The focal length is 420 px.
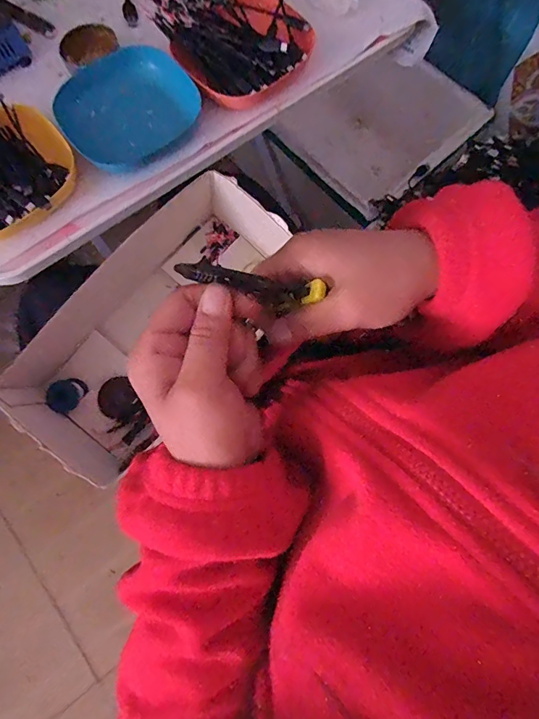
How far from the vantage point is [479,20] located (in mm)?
704

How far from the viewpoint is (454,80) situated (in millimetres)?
805

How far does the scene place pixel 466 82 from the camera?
2.589 ft

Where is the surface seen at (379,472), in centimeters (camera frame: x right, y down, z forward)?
(5.3, 5.4, 20.2)

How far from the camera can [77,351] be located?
0.42 meters

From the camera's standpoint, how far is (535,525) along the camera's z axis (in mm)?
169

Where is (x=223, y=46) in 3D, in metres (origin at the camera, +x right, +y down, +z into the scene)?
(-0.049, -0.331, 0.445)

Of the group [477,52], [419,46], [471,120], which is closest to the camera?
[419,46]

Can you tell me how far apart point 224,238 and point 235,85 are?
0.519ft

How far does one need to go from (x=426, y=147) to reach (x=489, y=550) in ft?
3.11

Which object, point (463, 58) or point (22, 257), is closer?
point (22, 257)

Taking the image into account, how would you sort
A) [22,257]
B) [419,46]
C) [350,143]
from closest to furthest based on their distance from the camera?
[22,257] → [419,46] → [350,143]

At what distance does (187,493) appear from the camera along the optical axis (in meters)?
0.21

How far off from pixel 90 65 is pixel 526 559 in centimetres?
58.0

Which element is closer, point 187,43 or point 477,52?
point 187,43

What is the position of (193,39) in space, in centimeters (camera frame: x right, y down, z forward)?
(-8.1, -34.0, 44.6)

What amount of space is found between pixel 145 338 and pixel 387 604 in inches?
6.56

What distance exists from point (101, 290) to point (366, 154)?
0.83 meters

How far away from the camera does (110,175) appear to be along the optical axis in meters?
0.43

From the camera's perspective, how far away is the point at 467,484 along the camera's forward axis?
0.18m

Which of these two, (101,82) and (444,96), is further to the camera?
(444,96)

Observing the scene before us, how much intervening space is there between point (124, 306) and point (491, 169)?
59.7 cm

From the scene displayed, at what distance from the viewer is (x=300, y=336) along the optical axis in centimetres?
25.6
